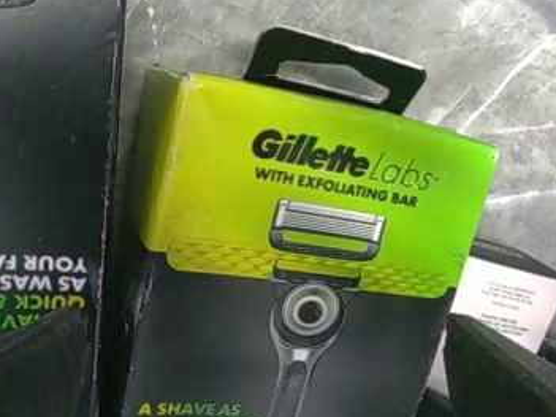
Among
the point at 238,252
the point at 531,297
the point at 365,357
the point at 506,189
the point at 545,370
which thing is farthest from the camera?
the point at 506,189

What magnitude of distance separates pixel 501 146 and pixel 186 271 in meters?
0.151

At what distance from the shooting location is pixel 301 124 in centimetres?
16.2

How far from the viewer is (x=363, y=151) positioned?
17.1 cm

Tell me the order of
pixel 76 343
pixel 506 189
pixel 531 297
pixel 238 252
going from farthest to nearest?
pixel 506 189, pixel 531 297, pixel 238 252, pixel 76 343

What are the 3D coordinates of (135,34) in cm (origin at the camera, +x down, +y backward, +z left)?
(-5.3, -19.2, 4.3)

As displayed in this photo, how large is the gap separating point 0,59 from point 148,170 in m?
0.044

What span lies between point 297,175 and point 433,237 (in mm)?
49

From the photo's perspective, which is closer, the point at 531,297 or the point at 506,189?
the point at 531,297

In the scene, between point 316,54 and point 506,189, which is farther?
point 506,189

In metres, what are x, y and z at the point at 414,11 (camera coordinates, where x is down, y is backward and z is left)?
(-0.069, -0.222, -0.048)

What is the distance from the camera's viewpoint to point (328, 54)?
17.7 centimetres

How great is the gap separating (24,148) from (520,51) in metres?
0.188

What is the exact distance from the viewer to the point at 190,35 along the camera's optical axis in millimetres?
198

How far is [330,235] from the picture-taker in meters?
0.174

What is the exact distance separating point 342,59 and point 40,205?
9.1 centimetres

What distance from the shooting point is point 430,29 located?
0.226 m

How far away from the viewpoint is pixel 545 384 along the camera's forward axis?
95 millimetres

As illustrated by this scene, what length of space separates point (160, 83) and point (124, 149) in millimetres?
36

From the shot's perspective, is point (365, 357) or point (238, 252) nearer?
point (238, 252)

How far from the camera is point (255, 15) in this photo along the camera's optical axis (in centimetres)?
20.3

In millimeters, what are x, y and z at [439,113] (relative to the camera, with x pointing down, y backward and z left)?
(-36, -237, -61)

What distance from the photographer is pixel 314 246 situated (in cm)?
17.3
